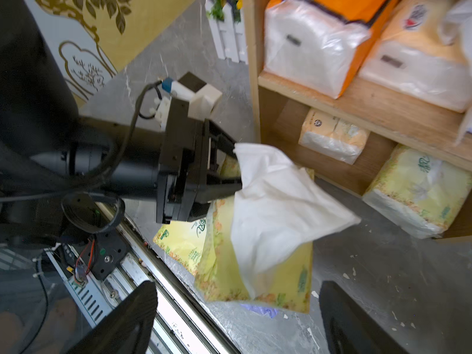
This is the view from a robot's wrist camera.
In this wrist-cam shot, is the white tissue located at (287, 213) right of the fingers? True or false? true
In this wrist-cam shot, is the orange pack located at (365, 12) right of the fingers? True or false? true
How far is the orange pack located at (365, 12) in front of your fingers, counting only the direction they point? 4.7 in
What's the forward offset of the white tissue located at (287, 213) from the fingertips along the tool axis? 1.6 in
